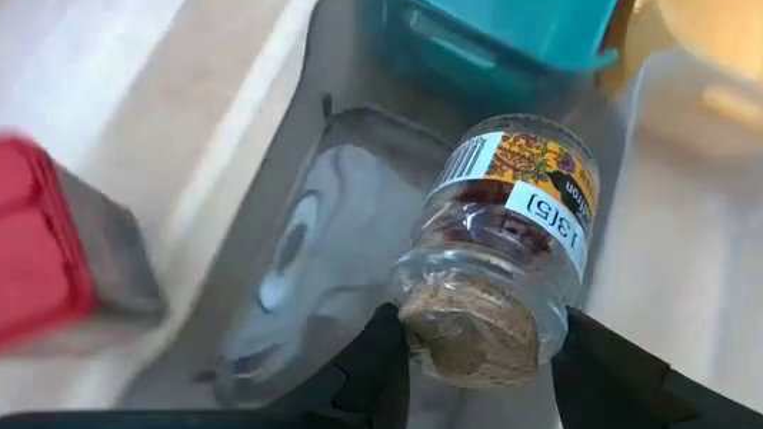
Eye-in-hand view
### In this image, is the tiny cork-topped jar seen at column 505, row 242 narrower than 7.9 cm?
Yes

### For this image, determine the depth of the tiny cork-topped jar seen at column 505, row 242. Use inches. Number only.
3.5

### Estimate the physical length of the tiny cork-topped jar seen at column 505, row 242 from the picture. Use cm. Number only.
6.4

